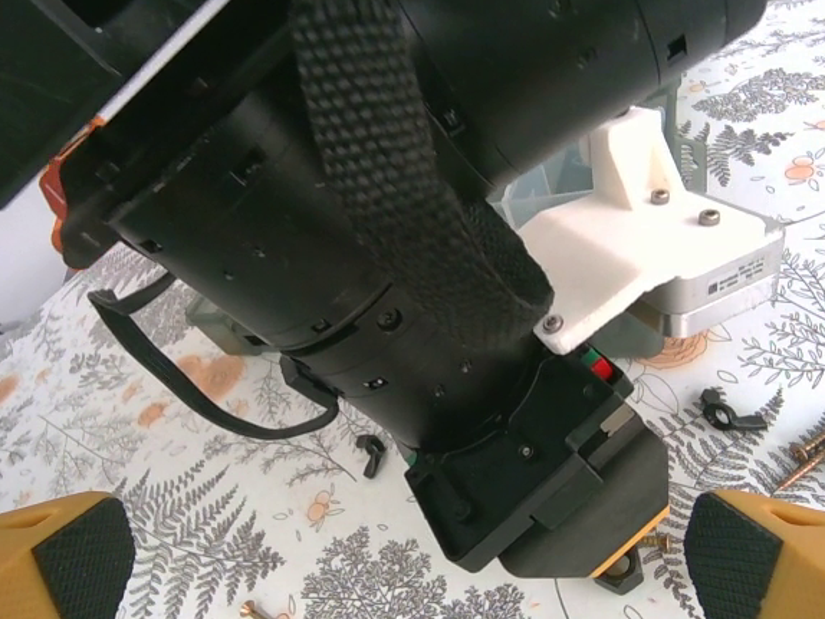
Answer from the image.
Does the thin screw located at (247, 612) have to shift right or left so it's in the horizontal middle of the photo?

right

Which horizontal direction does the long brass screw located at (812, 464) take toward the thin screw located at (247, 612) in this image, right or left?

left

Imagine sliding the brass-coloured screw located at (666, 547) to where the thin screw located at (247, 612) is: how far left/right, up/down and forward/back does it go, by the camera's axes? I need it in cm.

17.2 left / 5.2 down / 5.1 forward

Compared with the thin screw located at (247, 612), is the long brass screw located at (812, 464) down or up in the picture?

up

